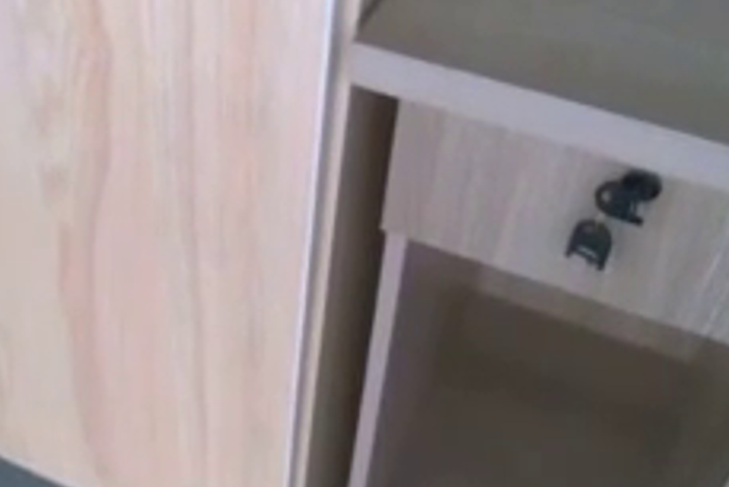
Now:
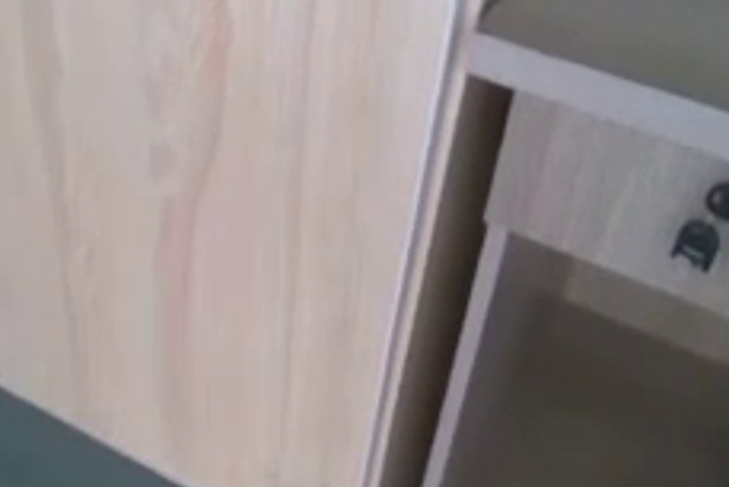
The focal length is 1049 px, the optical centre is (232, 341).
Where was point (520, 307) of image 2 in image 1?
[426, 314]
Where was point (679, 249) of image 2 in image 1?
[573, 249]
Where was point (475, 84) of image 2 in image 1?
[360, 94]
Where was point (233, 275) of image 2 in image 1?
[138, 297]
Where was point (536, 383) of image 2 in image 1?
[457, 379]
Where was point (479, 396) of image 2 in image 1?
[396, 400]
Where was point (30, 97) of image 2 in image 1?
out of view
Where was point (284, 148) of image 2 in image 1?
[176, 167]
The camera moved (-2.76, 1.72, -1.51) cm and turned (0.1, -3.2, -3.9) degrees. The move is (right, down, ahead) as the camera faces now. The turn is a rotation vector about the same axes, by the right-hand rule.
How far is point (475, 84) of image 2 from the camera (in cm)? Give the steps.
Same point in image 1: (360, 94)
Lens distortion: small
Without the rotation = (360, 94) rotated by (-0.1, 3.2, 3.9) degrees = (436, 105)
Parallax in x = 436 - 475 = -39 px
Pixels from centre = 436 - 232 = 204 px
Depth = (focal length × move right - pixels from centre × move ahead) / parallax = (1049 × (-2.76) - 204 × (-1.51)) / (-39) = (-2895.24 - (-308.04)) / (-39) = -2587.2 / (-39) = 66.3 cm
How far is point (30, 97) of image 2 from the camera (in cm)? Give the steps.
Same point in image 1: out of view, so can't triangulate
Estimated depth ≈ 84.2 cm
